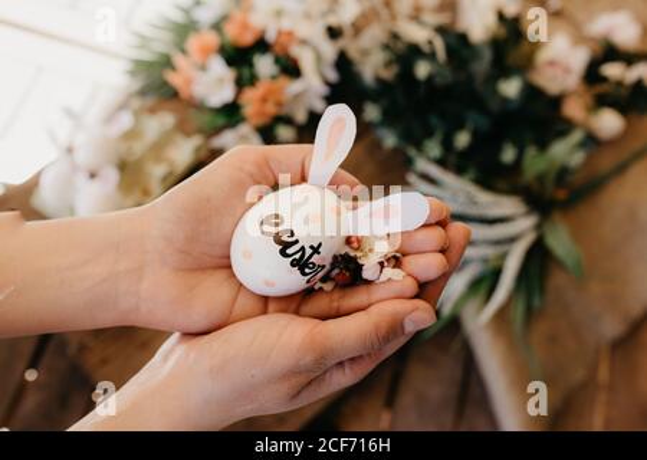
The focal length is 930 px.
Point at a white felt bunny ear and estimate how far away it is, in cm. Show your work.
Pixel: (390, 214)
Endpoints: (348, 224), (427, 204)
Size in pixels = √((427 − 348)² + (224 − 204)²) = 81 px
Actual size ≈ 3.9 cm
Distance from the camera = focal length × actual size / size in pixels = 930 × 3.9 / 81 = 44.8 cm
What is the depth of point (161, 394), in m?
0.471
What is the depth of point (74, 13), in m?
0.573
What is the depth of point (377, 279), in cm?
46.9
